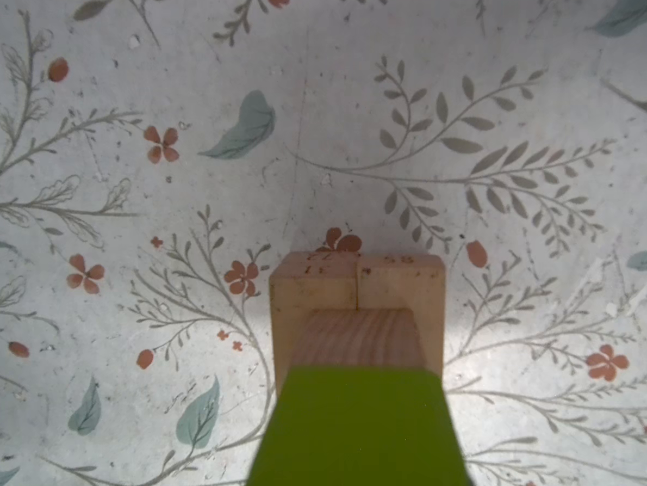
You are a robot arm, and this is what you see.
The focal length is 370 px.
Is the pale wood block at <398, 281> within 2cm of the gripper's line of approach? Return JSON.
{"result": false}
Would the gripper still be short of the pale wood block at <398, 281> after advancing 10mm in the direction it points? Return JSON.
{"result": true}
